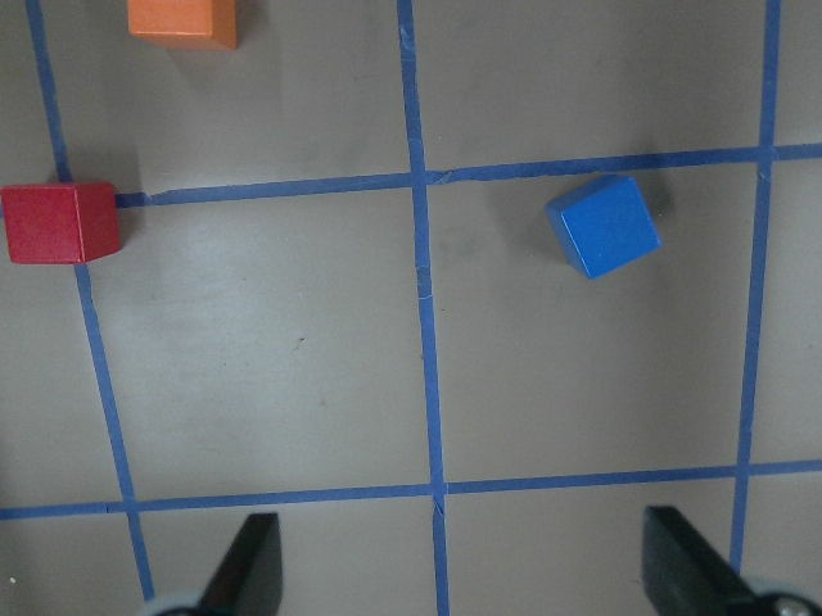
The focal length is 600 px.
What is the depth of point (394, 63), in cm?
39.4
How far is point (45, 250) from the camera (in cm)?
37.8
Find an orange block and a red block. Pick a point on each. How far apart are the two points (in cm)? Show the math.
Orange block: pixel (177, 25), depth ≈ 34.5 cm
Red block: pixel (58, 223), depth ≈ 37.4 cm
Difference in the image plane ≈ 14.1 cm
Depth difference = 37.4 - 34.5 = 2.9 cm
Straight-line distance = √(difference in the image plane² + depth difference²) = √(14.1² + 2.9²) = 14.4 cm
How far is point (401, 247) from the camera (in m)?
0.424
